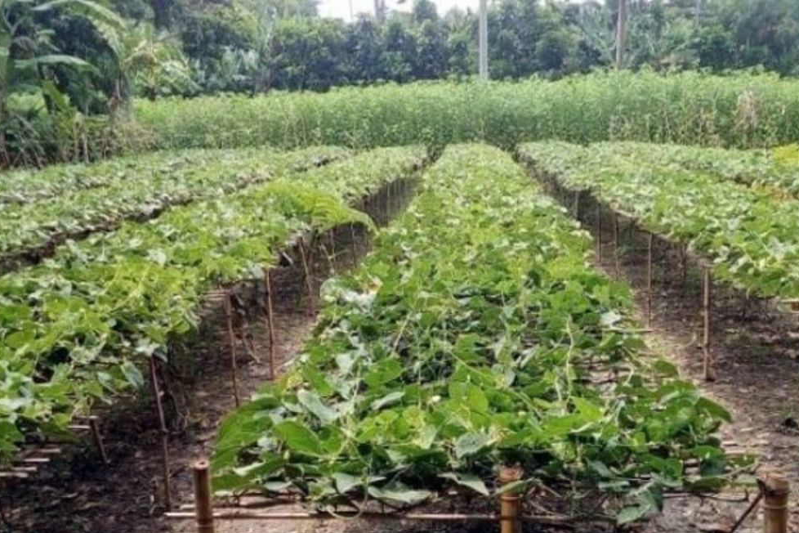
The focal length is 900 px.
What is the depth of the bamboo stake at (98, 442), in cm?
400.6
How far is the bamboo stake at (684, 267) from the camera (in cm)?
797.3
